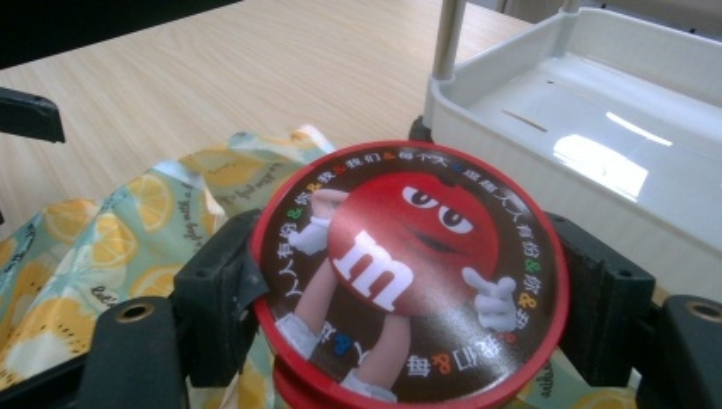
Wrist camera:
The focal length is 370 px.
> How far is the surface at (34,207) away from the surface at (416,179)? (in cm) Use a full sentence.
The segment joining the surface at (34,207) and the surface at (416,179) has a length of 29.5 cm.
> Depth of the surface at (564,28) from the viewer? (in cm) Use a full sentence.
The distance from the camera to the surface at (564,28) is 31.1 cm.
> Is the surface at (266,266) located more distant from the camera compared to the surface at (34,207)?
No
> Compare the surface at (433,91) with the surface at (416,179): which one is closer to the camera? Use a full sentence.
Between the surface at (433,91) and the surface at (416,179), the lens is nearest to the surface at (416,179).
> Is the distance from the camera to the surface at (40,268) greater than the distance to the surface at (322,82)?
No
